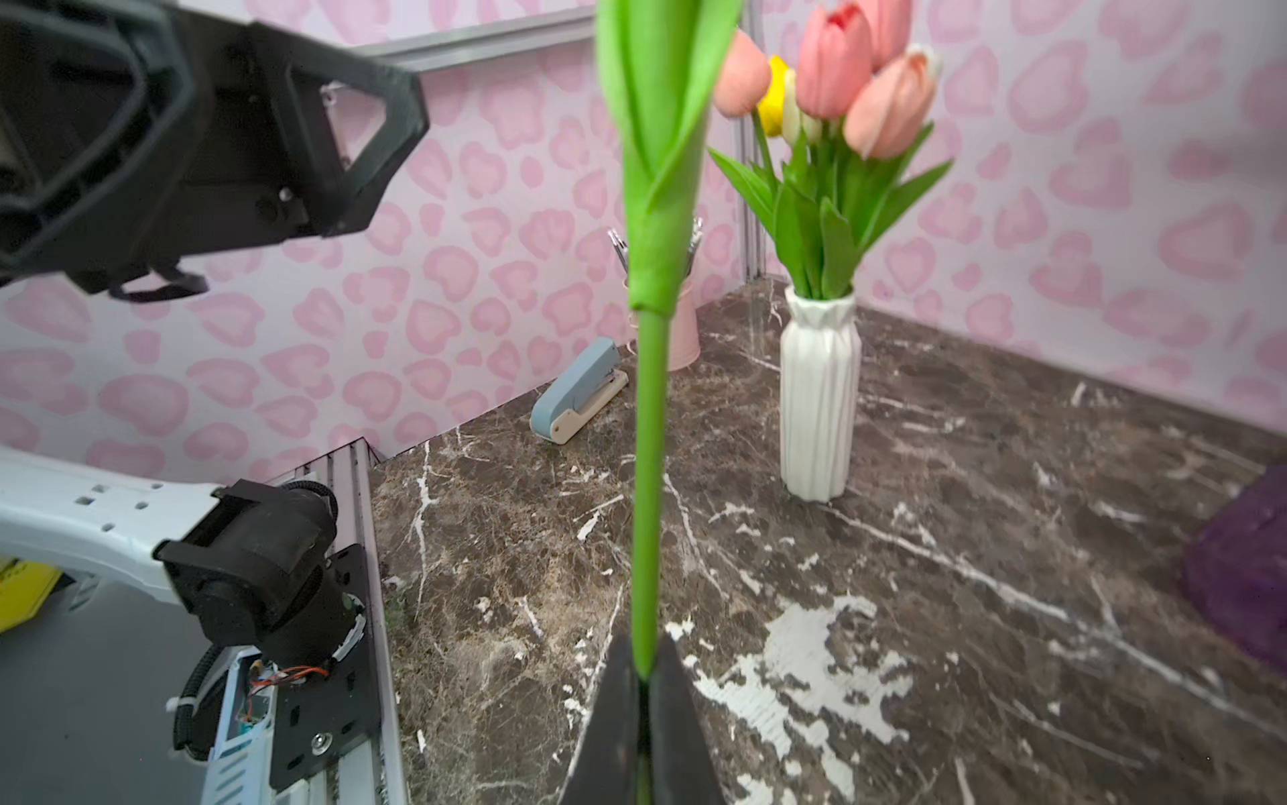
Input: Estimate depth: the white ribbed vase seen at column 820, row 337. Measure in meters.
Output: ~0.328 meters
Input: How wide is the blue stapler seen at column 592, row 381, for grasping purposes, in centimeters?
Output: ~6.4 centimeters
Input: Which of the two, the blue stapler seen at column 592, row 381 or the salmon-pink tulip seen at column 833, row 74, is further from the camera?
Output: the blue stapler
